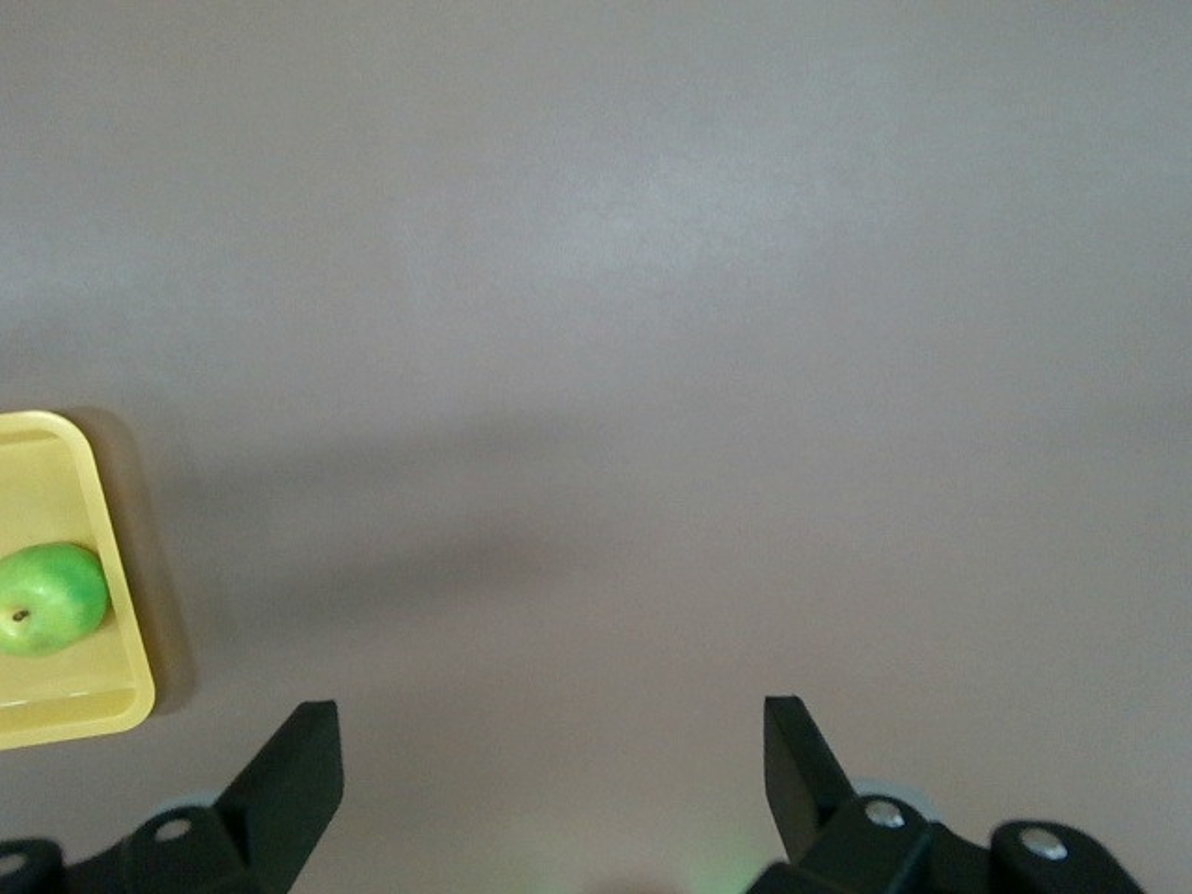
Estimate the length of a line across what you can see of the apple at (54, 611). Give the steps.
Physical size ≈ 8.0 cm
Endpoints: (54, 544), (54, 652)
Size in the image = 652 - 544 = 108 px
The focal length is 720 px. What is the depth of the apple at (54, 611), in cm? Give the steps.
Depth = focal length * physical size / size in the image = 720 * 8.0 / 108 = 53.3 cm
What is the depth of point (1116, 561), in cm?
61.3
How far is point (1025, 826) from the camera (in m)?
0.099
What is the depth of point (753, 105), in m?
0.534
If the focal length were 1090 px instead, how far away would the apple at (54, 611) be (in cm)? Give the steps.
Depth = focal length * physical size / size in the image = 1090 * 8.0 / 108 = 80.7 cm
